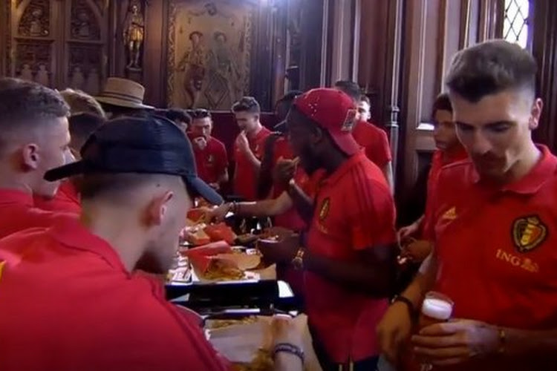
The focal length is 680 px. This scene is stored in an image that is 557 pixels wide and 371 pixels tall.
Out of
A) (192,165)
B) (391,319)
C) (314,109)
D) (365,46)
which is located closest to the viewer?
(192,165)

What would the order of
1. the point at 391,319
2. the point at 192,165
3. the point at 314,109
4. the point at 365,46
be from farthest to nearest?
the point at 365,46
the point at 314,109
the point at 391,319
the point at 192,165

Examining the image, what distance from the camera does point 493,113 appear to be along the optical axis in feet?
5.00

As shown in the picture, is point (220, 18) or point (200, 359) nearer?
point (200, 359)

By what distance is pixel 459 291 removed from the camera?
1588 millimetres

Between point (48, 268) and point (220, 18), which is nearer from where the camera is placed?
point (48, 268)

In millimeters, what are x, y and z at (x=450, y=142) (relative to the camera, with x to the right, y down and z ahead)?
(823, -208, 3250)

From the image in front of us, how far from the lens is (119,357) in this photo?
100 centimetres

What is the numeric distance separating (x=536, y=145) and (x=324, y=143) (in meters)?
0.92

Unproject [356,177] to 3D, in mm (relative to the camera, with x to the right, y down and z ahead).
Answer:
(263, -26, 2305)

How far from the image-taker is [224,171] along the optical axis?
6457 mm

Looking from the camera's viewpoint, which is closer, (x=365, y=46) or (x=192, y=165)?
(x=192, y=165)

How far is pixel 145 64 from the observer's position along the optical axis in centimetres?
1026

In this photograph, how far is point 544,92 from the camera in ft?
8.10

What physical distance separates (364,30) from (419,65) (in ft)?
3.11

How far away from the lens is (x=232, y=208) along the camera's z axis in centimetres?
417

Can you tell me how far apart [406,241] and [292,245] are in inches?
25.6

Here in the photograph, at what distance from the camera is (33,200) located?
200 cm

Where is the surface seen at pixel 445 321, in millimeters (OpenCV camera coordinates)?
(354, 290, 1443)

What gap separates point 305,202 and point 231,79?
7.84m

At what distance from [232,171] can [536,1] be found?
16.6 feet

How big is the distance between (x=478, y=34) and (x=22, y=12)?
24.3ft

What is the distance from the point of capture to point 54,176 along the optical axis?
1335 millimetres
